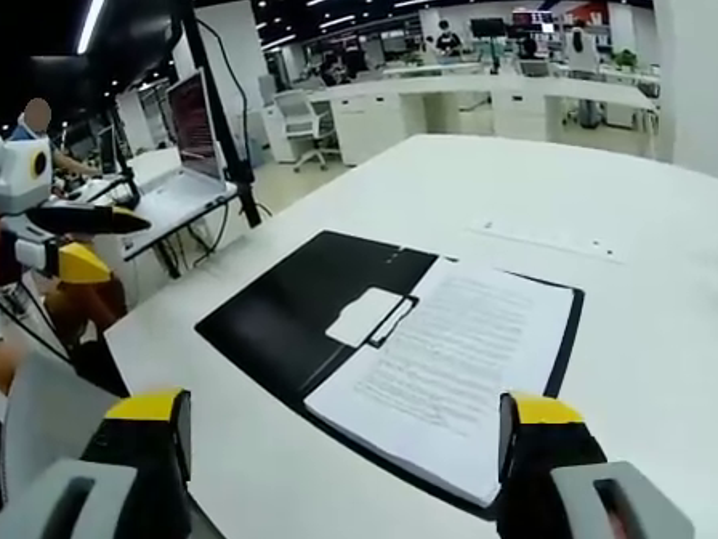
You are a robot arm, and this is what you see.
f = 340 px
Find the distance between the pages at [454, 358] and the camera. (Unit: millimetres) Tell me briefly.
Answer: The camera is separated from the pages at [454, 358] by 354 mm.
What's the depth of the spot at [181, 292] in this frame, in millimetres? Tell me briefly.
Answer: The camera is separated from the spot at [181, 292] by 590 mm.
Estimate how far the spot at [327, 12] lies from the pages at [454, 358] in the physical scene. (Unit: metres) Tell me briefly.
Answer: Measured in 3D, the distance from the pages at [454, 358] to the spot at [327, 12] is 6.013 m.
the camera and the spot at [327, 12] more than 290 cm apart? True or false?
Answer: true
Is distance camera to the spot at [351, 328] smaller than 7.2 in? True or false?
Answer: false
